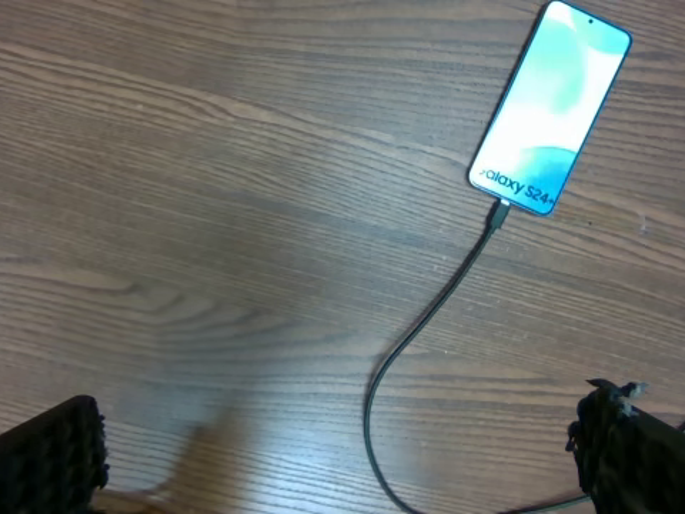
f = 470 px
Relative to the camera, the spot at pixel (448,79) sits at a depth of 15 inches.
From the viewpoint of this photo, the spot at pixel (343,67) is 14 inches away.
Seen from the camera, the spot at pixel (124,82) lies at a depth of 14 inches.
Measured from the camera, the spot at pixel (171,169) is 14 inches away.
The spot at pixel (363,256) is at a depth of 15 inches.
